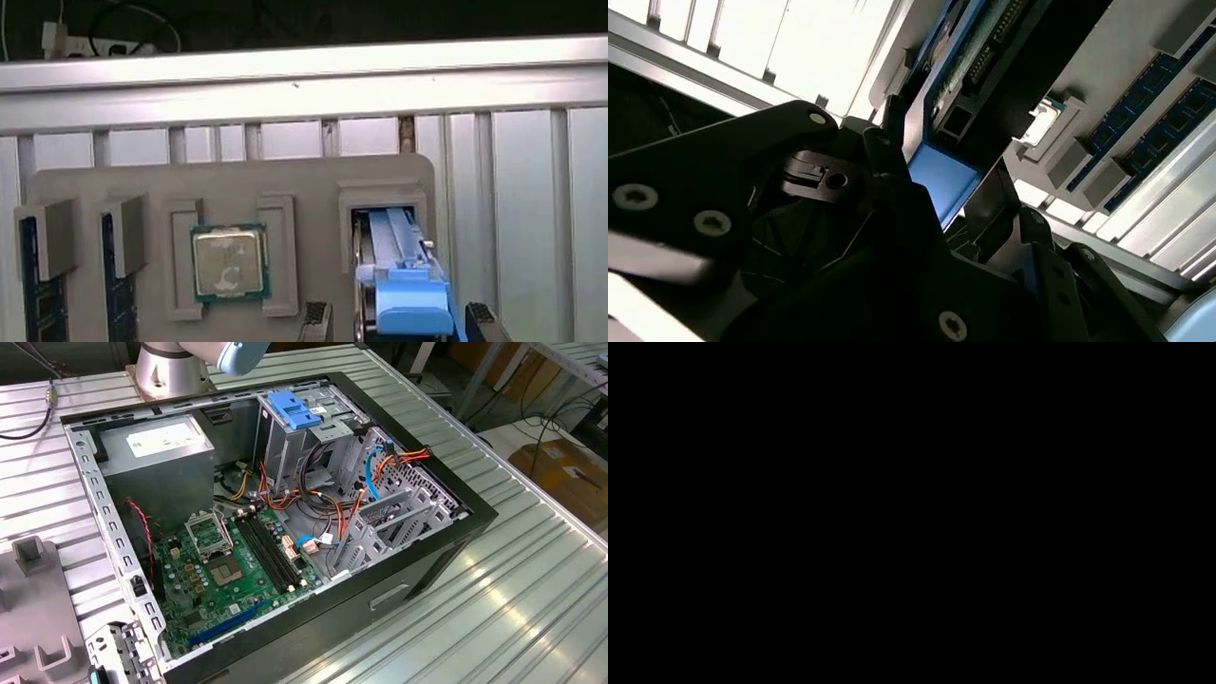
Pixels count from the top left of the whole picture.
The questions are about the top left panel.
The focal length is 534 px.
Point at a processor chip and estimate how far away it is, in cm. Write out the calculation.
Location: (229, 263)
Edges: (192, 265), (267, 259)
Size in the image = √((267 − 192)² + (265 − 259)²) = 75 px
True size ≈ 3.7 cm
Depth = focal length × true size / size in the image = 534 × 3.7 / 75 = 26.3 cm
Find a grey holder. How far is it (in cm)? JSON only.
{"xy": [383, 174], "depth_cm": 26.8}
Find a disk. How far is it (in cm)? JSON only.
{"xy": [411, 300], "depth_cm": 12.2}
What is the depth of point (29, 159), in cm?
27.5
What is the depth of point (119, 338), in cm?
25.0
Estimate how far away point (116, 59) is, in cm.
27.4
